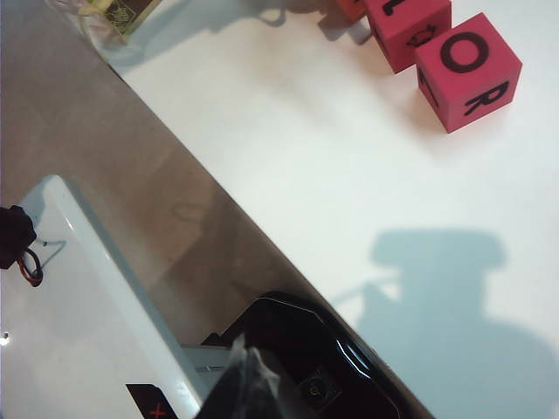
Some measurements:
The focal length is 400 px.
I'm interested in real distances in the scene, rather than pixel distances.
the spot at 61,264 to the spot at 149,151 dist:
1.076 metres
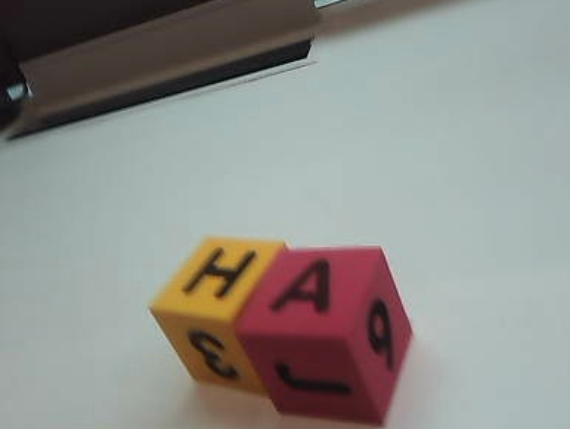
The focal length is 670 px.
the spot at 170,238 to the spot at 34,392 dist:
0.133 metres
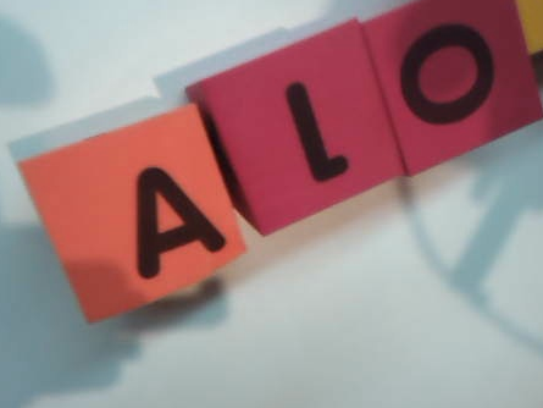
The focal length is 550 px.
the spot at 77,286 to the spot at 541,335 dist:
0.206 metres
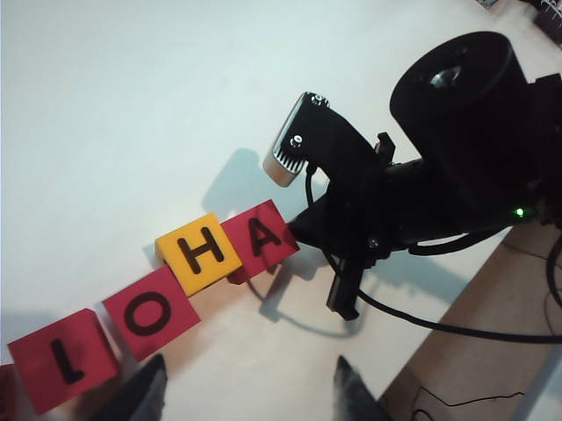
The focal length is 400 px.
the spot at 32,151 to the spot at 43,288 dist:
0.119 metres
